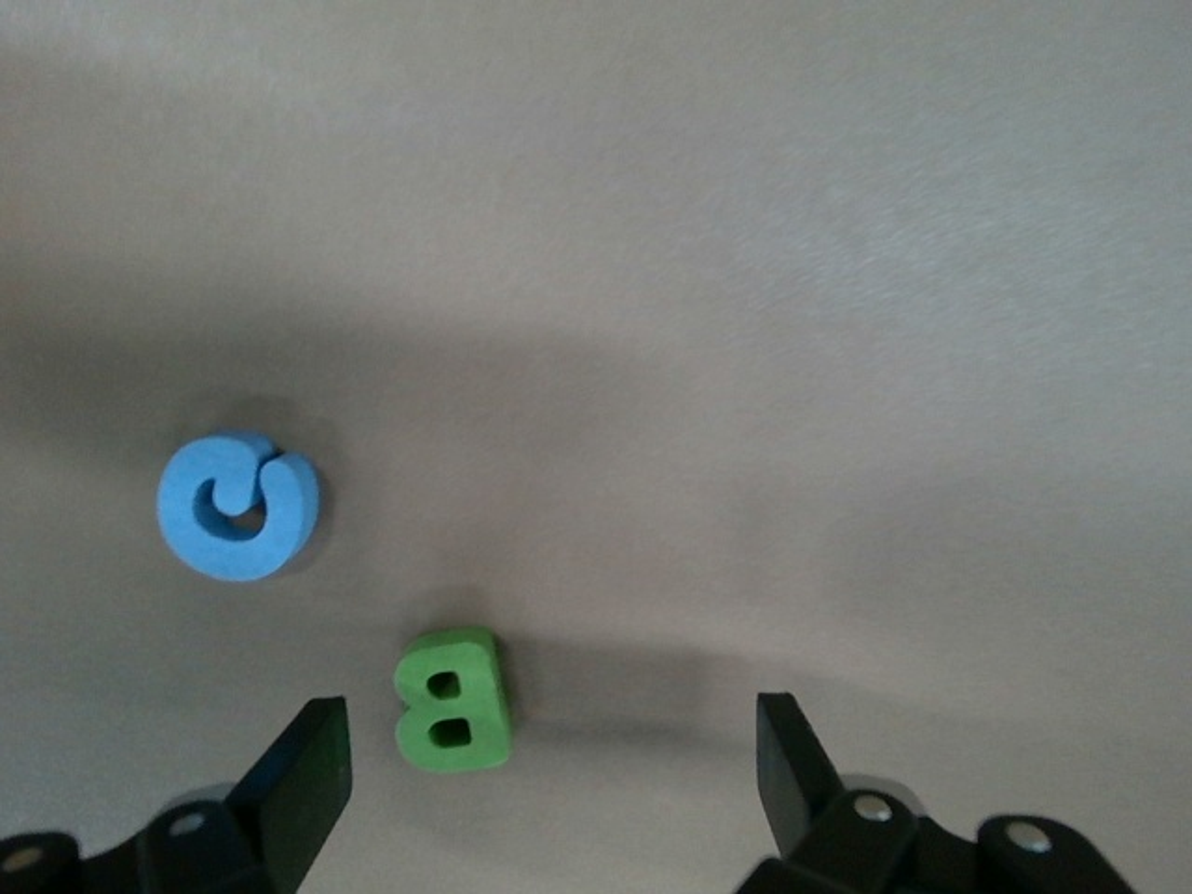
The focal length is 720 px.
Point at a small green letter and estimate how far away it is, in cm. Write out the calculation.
Pixel: (453, 727)
Endpoints: (442, 632), (458, 769)
Span in the image = √((458 − 442)² + (769 − 632)²) = 138 px
True span ≈ 3.2 cm
Depth = focal length × true span ÷ span in the image = 720 × 3.2 ÷ 138 = 16.7 cm
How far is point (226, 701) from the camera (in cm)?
17.1
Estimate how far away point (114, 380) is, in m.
0.16
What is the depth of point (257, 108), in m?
0.15
